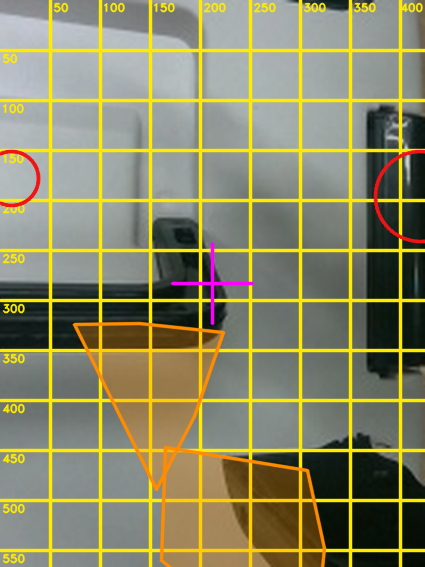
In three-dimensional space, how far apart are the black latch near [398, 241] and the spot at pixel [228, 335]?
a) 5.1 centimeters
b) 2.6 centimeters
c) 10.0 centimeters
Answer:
a) 5.1 centimeters
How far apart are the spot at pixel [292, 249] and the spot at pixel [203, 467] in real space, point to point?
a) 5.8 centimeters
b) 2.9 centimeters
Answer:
a) 5.8 centimeters
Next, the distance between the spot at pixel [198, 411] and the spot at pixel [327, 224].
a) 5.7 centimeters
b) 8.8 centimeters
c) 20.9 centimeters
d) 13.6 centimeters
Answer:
a) 5.7 centimeters
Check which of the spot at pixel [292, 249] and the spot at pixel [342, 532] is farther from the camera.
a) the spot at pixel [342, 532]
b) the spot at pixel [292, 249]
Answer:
b) the spot at pixel [292, 249]
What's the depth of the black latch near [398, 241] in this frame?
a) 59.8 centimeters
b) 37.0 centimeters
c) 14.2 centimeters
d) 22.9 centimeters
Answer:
c) 14.2 centimeters
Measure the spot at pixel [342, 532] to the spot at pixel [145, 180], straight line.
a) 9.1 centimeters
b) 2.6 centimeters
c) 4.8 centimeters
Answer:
a) 9.1 centimeters
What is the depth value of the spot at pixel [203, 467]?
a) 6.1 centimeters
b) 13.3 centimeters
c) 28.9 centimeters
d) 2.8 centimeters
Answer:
b) 13.3 centimeters
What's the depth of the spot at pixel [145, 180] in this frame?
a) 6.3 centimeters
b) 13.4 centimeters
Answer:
b) 13.4 centimeters
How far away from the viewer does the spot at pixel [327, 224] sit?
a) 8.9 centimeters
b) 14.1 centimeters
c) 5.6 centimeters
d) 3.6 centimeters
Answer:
b) 14.1 centimeters
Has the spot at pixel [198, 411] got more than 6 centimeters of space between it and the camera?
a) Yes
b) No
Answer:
a) Yes
